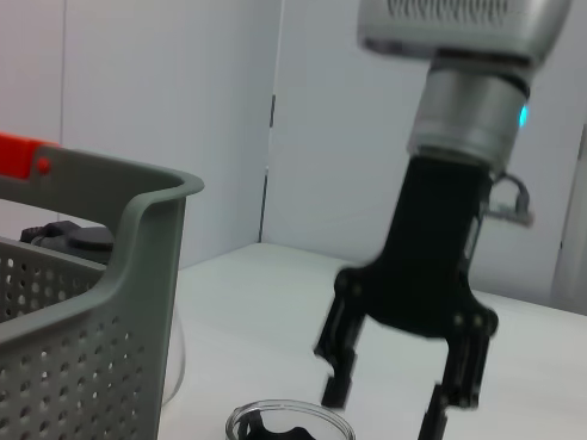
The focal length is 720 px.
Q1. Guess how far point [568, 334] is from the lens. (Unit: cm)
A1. Approx. 78.5 cm

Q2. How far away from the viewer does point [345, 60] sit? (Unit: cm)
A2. Approx. 94.3 cm

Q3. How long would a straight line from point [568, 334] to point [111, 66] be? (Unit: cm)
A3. Approx. 54.7 cm

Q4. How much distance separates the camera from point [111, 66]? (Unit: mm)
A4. Approx. 685 mm

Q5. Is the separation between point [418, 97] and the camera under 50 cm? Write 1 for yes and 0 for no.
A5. 0

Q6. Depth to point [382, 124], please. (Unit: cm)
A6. Approx. 93.8 cm

